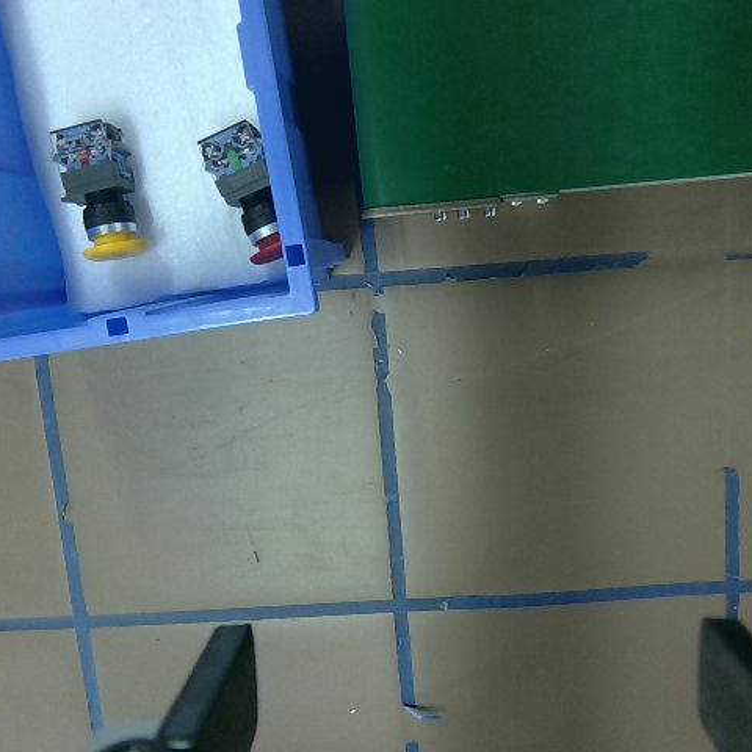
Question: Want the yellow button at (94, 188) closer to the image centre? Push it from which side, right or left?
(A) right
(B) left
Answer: B

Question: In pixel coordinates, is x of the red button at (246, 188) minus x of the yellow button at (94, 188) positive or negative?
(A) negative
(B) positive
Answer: B

